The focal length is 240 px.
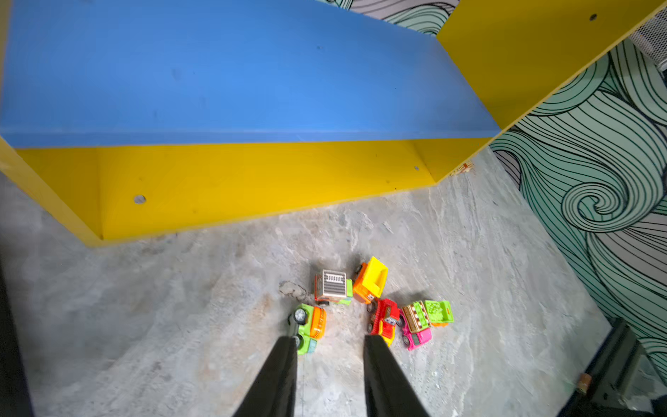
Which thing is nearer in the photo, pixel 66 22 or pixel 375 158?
pixel 66 22

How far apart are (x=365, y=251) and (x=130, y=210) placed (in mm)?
274

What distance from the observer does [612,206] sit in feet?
1.742

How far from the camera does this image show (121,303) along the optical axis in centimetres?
20.9

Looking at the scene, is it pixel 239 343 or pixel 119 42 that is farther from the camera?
pixel 239 343

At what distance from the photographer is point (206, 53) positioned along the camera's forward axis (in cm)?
18.7

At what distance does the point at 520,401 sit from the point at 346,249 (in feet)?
1.034

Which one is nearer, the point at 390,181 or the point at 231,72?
the point at 231,72

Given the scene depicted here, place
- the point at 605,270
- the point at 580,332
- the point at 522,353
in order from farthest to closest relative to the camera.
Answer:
the point at 605,270
the point at 580,332
the point at 522,353

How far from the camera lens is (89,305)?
199mm

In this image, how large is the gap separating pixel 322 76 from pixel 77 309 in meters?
0.289

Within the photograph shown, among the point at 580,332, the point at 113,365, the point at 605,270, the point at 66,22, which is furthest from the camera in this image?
the point at 605,270

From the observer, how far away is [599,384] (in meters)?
0.399

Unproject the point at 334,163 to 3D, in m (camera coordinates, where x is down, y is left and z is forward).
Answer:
(-0.066, -0.001, 0.378)

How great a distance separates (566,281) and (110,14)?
0.794 meters

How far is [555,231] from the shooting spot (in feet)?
2.013

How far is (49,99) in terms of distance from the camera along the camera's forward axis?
12.5 centimetres

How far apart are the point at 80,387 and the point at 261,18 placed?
1.095 ft

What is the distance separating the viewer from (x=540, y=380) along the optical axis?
0.366m

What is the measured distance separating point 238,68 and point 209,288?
0.644 ft

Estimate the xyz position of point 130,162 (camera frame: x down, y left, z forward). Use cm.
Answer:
(-4.6, 21.7, 25.2)

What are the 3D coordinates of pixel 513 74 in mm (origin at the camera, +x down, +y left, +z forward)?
(-174, -249, 337)

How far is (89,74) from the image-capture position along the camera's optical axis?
0.141 meters
